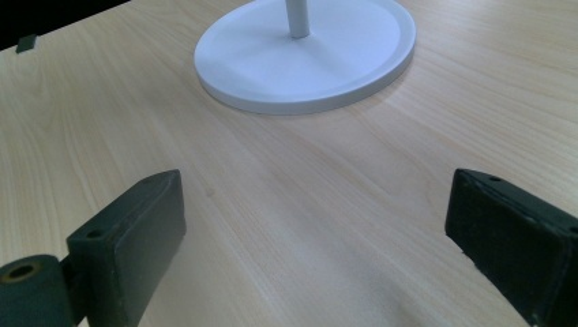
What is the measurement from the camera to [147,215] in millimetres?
71

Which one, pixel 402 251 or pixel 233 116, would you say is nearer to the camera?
pixel 402 251

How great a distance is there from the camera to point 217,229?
0.566 feet

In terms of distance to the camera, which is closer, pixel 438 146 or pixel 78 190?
pixel 438 146

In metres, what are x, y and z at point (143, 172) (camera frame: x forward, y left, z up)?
(0.211, 0.103, -0.007)

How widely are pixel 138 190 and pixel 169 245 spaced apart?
18mm

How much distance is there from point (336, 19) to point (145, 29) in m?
0.245

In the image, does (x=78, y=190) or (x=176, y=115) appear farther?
(x=176, y=115)

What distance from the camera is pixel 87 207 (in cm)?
19.7

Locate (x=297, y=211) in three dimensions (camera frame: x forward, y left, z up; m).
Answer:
(0.173, -0.005, -0.028)

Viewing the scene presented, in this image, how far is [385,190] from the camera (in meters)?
0.173

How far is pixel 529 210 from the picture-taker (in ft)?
0.221

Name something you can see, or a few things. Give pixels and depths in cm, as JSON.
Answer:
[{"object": "bare table", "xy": [286, 205], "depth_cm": 17.6}]

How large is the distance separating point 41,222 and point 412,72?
29.0 cm

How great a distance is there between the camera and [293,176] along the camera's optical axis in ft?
0.621

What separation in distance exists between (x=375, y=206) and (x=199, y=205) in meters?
0.106

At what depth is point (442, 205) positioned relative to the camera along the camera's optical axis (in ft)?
0.532

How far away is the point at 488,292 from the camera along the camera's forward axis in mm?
132
